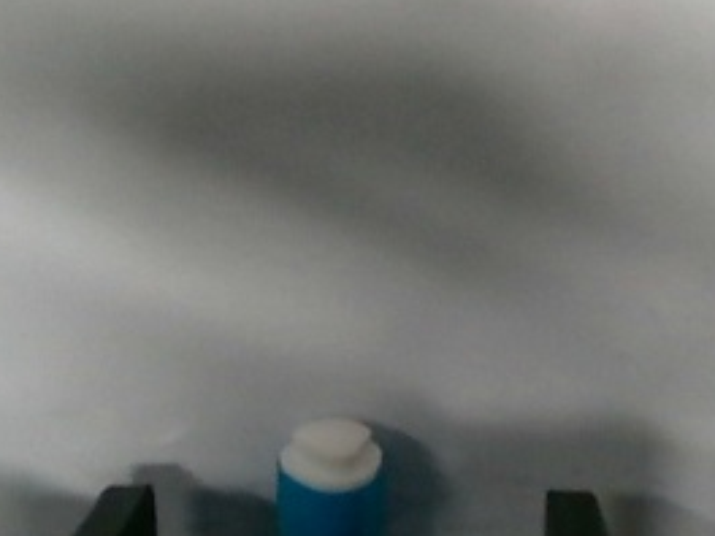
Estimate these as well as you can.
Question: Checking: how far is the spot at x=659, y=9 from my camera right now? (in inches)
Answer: I'd say 5.7 inches.

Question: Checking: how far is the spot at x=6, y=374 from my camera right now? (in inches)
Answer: I'd say 6.5 inches.

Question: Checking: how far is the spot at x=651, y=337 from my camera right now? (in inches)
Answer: I'd say 6.2 inches.

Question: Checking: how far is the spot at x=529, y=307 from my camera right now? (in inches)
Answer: I'd say 6.2 inches.

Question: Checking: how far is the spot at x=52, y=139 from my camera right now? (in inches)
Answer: I'd say 6.1 inches.

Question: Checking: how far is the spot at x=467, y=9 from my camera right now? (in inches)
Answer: I'd say 5.7 inches.

